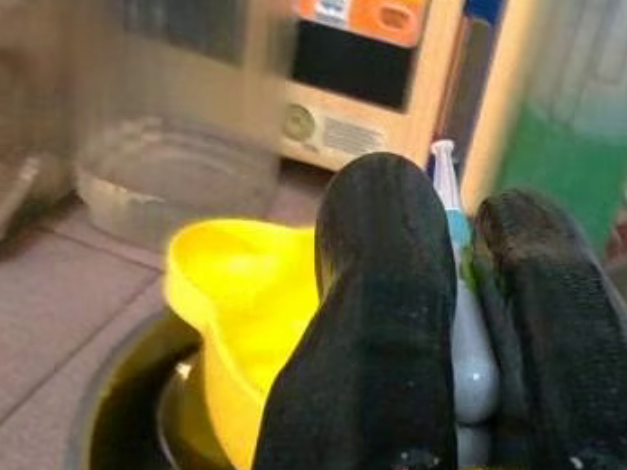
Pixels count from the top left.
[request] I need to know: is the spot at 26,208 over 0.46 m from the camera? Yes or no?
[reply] No.
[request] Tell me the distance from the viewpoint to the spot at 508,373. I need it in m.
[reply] 0.070 m.
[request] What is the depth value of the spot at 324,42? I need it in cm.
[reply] 33.2 cm.
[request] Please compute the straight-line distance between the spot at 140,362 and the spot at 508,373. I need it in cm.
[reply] 18.5 cm.
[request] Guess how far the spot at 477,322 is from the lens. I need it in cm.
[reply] 7.9 cm.
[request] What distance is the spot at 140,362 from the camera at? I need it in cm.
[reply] 23.9 cm.
